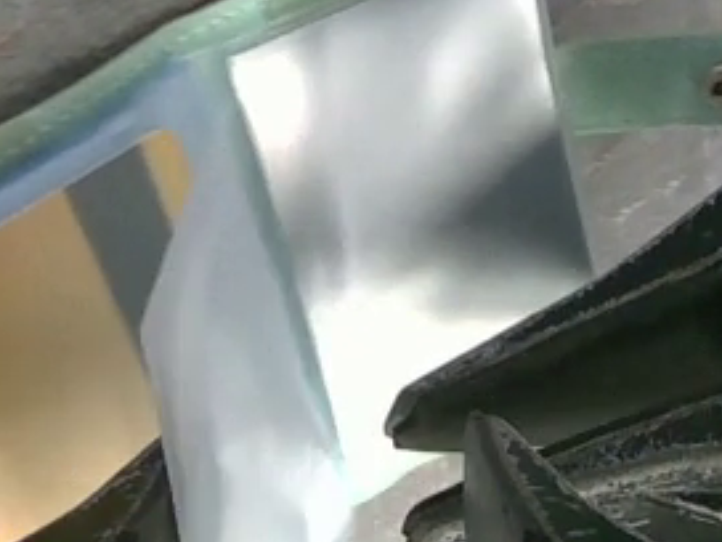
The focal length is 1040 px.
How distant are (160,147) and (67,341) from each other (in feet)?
0.105

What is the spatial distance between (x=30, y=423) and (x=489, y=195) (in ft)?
0.314

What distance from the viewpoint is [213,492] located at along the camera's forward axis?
0.474 ft

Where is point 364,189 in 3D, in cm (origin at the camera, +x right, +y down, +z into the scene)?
(0.1, -1.4, 18.4)

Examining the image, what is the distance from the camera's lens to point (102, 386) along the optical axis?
15.9 cm

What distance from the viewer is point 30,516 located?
0.519ft

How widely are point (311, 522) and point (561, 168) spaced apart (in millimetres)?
85

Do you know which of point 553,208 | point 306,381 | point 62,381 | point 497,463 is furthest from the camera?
point 553,208

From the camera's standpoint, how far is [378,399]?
0.199 metres

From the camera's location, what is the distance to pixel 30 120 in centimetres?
14.5

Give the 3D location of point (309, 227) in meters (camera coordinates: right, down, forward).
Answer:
(-0.009, -0.007, 0.179)

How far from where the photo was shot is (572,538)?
0.099m

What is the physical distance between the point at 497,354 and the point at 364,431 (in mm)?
42

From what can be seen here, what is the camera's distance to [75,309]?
0.500ft

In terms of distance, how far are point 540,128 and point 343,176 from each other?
0.046 m

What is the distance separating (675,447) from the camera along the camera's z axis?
0.142 meters

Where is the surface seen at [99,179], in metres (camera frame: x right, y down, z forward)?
(-0.038, -0.013, 0.150)

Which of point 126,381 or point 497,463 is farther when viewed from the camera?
point 126,381

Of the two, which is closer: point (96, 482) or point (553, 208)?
point (96, 482)

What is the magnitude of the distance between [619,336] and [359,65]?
6.2 centimetres

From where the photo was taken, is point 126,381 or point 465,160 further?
point 465,160

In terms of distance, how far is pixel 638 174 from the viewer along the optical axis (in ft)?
0.856

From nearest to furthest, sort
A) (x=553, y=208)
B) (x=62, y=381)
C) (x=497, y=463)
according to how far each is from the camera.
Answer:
(x=497, y=463) → (x=62, y=381) → (x=553, y=208)
